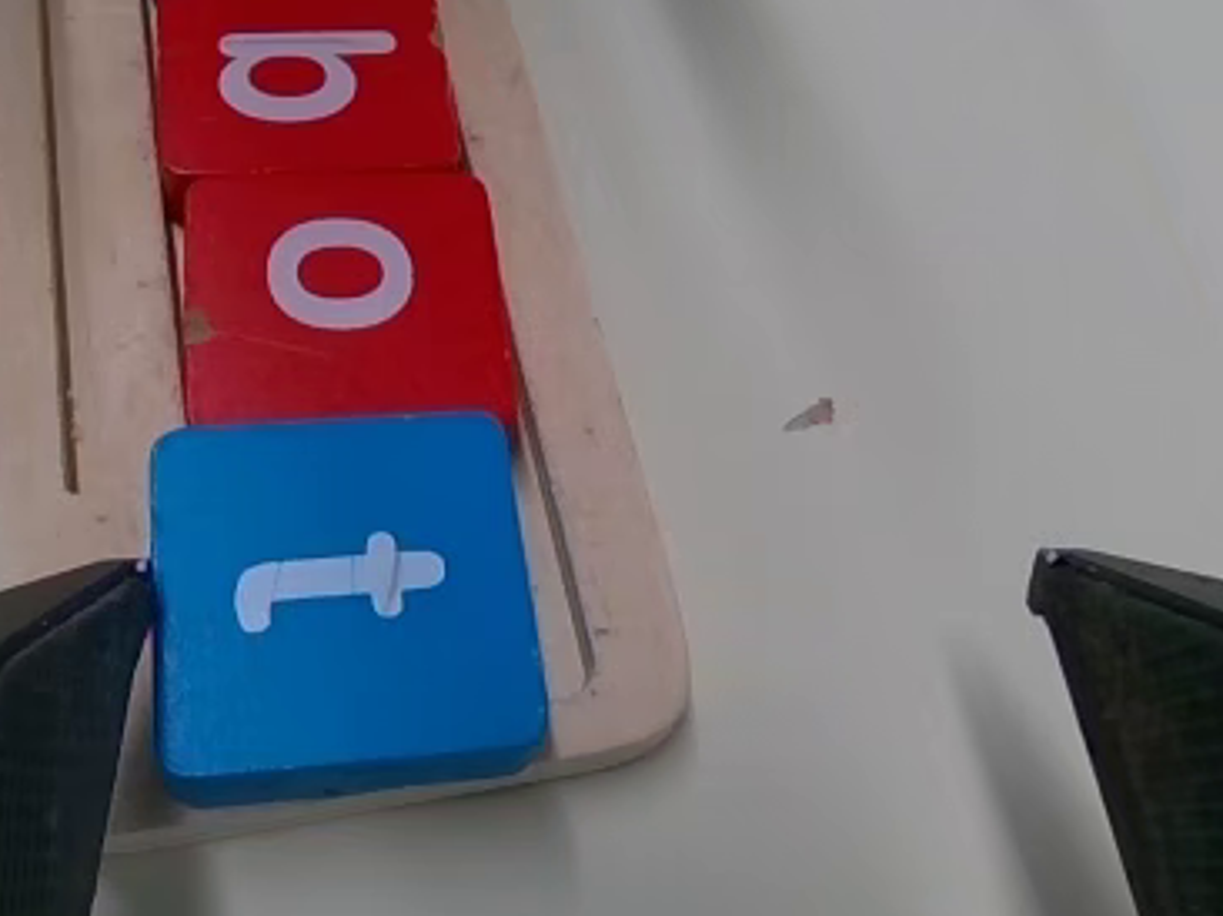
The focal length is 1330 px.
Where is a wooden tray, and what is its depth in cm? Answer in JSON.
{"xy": [78, 312], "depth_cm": 13.4}
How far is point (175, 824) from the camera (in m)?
0.11
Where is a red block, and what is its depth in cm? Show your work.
Pixel: (339, 295)
Endpoints: (185, 305), (502, 305)
Size in pixels = 502 − 185 = 317 px
Real size ≈ 3.1 cm
Distance from the camera = focal length × real size / size in pixels = 1330 × 3.1 / 317 = 13.0 cm
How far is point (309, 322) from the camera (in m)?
0.13
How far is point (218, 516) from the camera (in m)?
0.11
